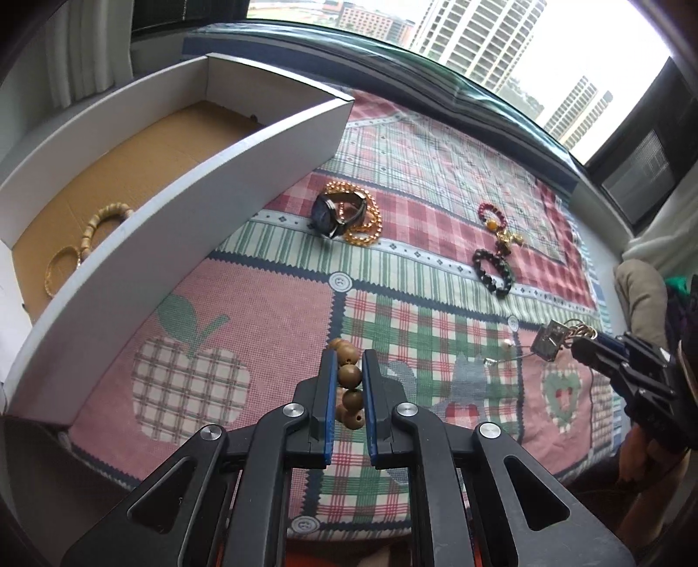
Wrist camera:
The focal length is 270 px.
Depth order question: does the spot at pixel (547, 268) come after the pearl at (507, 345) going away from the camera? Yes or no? yes
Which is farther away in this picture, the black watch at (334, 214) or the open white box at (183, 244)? the black watch
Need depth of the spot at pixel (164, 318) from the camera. 20.2 cm
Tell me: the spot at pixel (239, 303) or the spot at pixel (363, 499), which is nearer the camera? the spot at pixel (363, 499)
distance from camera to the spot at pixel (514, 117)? 50.9 cm
